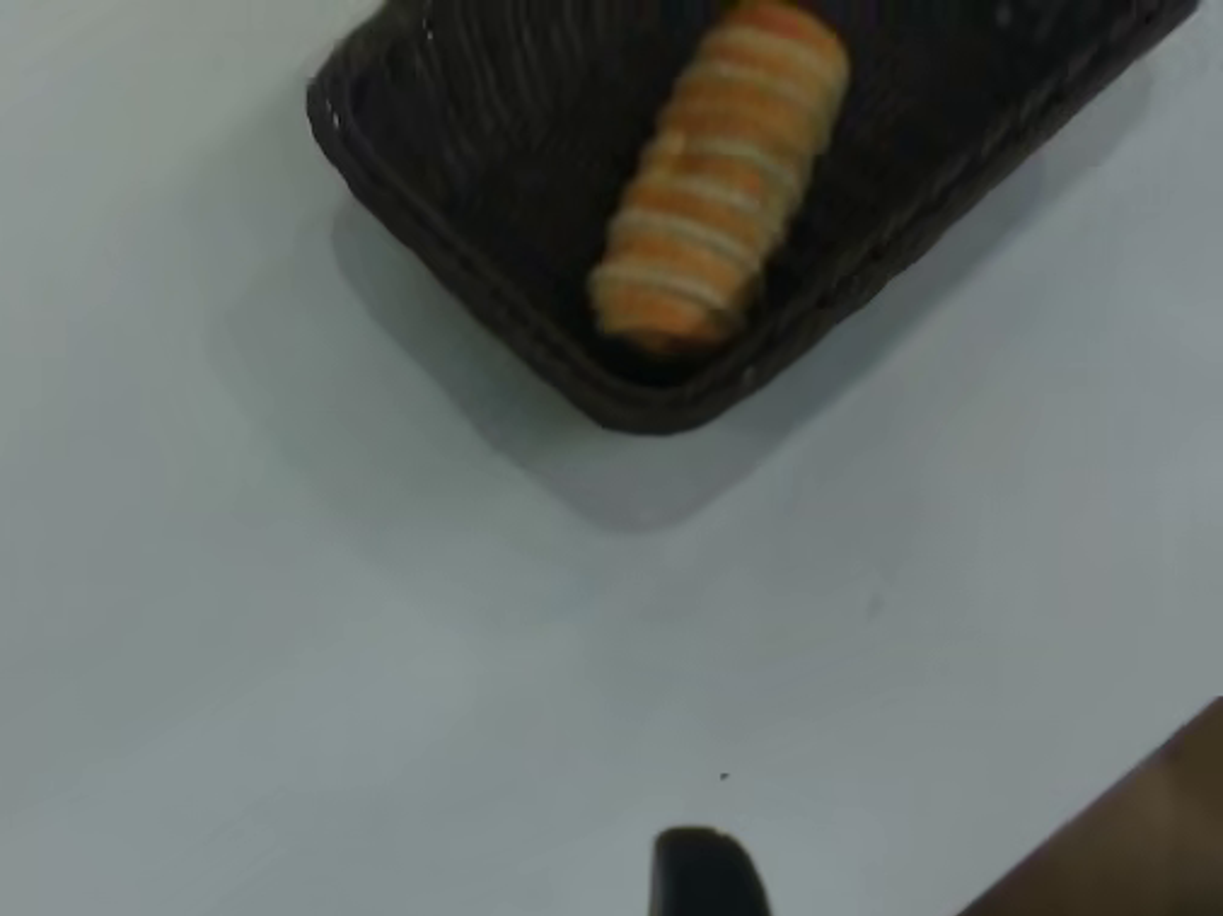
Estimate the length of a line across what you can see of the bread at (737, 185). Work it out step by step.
True size ≈ 6.1 cm
Edges: (648, 144), (795, 213)
Size in pixels = √((795 - 648)² + (213 - 144)²) = 162 px
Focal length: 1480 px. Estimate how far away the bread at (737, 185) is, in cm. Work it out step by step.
Depth = focal length × true size / size in pixels = 1480 × 6.1 / 162 = 55.7 cm
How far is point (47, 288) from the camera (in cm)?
62.4
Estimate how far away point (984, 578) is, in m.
0.551
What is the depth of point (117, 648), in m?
0.578
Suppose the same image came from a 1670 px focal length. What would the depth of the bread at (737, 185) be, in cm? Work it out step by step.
Depth = focal length × true size / size in pixels = 1670 × 6.1 / 162 = 62.9 cm
